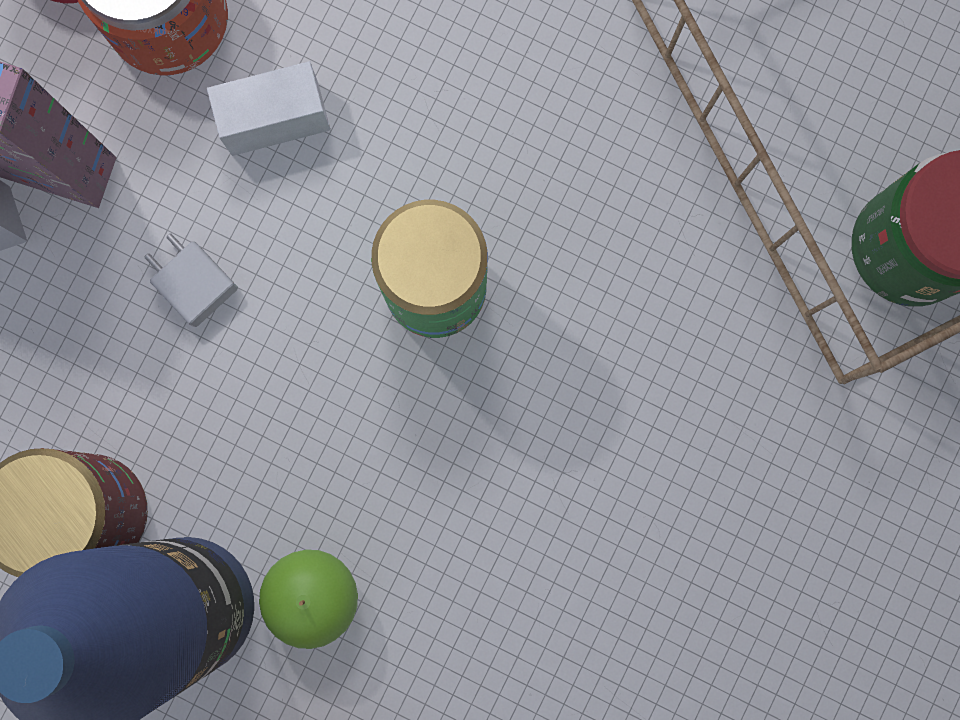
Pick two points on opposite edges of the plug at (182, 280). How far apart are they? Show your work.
Physical span ≈ 3.9 cm
Edge pixels: (164, 297), (209, 256)
Span in pixels = √((209 - 164)² + (297 - 256)²) = 61 px
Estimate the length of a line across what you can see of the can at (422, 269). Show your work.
Physical span ≈ 6.4 cm
Edge pixels: (372, 269), (486, 269)
Span in pixels = 486 - 372 = 114 px
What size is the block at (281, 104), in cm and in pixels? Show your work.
Physical span ≈ 6.9 cm
Edge pixels: (215, 122), (321, 95)
Span in pixels = √((321 - 215)² + (122 - 95)²) = 109 px
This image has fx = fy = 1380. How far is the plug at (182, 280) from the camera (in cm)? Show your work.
Distance from the camera = focal length × physical span / span in pixels = 1380 × 3.9 / 61 = 88.2 cm
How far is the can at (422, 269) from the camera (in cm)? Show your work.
Distance from the camera = focal length × physical span / span in pixels = 1380 × 6.4 / 114 = 77.5 cm
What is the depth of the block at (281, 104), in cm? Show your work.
Distance from the camera = focal length × physical span / span in pixels = 1380 × 6.9 / 109 = 87.4 cm
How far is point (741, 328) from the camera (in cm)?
89.6
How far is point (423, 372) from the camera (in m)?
0.893
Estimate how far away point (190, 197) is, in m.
0.904
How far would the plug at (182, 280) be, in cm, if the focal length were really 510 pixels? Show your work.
Distance from the camera = focal length × physical span / span in pixels = 510 × 3.9 / 61 = 32.6 cm
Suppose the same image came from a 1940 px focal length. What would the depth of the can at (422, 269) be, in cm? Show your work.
Distance from the camera = focal length × physical span / span in pixels = 1940 × 6.4 / 114 = 108.9 cm
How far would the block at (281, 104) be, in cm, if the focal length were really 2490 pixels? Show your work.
Distance from the camera = focal length × physical span / span in pixels = 2490 × 6.9 / 109 = 157.6 cm
